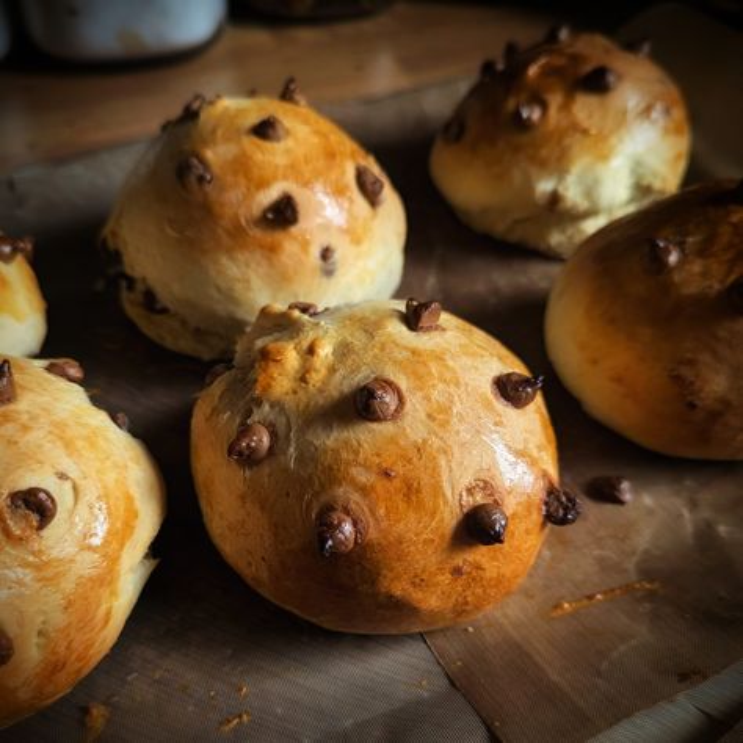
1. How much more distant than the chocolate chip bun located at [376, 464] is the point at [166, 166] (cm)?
5.8
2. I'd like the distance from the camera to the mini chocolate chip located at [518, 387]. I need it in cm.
29.4
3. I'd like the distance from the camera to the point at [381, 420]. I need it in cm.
28.2
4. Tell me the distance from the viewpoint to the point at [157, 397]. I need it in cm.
34.9
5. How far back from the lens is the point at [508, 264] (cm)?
39.0
